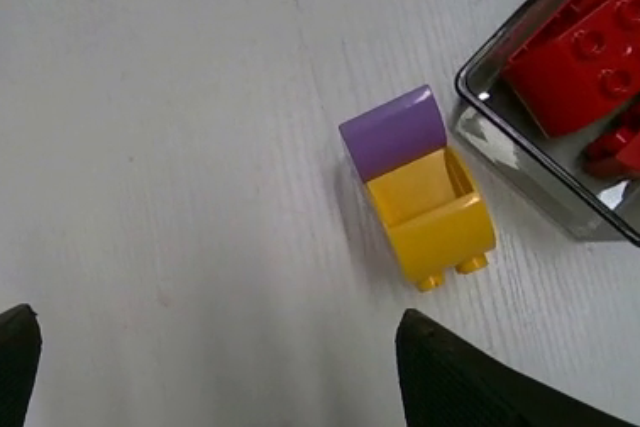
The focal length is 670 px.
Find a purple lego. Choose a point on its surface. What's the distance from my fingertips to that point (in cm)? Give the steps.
Where the fingertips would meet: pixel (214, 324), depth ≈ 14.9 cm
Purple lego: pixel (395, 134), depth ≈ 21.9 cm
Forward = object depth − fingertip depth = 21.9 − 14.9 = 7.0 cm
Right of the fingertips ≈ 5.7 cm
Down from the fingertips ≈ -5.5 cm
Straight-line distance = √(forward² + right² + down²) = √(7.0² + 5.7² + (-5.5)²) = 10.6 cm
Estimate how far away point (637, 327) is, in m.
0.257
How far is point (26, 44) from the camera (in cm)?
30.9
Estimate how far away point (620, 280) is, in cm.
25.8
